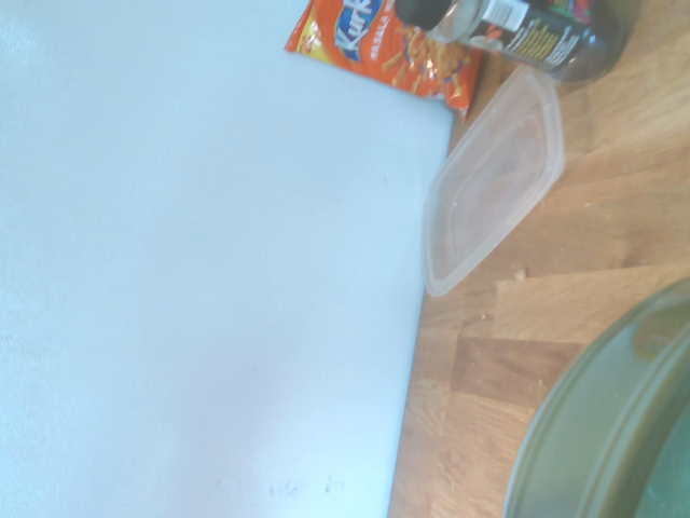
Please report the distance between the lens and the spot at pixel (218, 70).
64.1 cm.

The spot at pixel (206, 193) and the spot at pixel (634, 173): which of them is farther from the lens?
The spot at pixel (206, 193).

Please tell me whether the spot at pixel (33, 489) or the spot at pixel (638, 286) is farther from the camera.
The spot at pixel (33, 489).

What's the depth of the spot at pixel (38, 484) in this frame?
53.4 cm.

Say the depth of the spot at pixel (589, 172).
47.4 cm.

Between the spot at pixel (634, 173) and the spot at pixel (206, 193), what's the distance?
37.4 cm.

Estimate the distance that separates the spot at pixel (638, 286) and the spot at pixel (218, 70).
43.4 cm.

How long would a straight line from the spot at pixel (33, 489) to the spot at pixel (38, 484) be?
0.5 cm.

